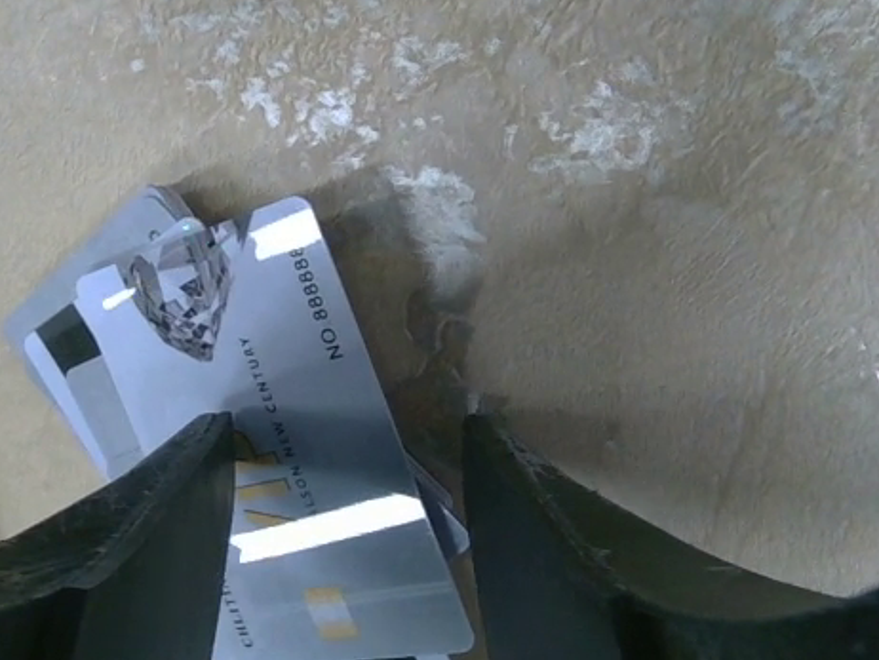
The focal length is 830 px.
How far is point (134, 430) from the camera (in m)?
0.163
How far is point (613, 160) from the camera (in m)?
0.132
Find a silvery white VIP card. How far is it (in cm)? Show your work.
Position in the image: (219, 320)
Endpoints: (182, 228), (355, 659)
Apparent size = sqrt((355 - 182)^2 + (659 - 228)^2) = 464 px
True size ≈ 8.6 cm
Depth = focal length * true size / apparent size = 830 * 8.6 / 464 = 15.4 cm
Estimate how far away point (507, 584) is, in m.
0.109
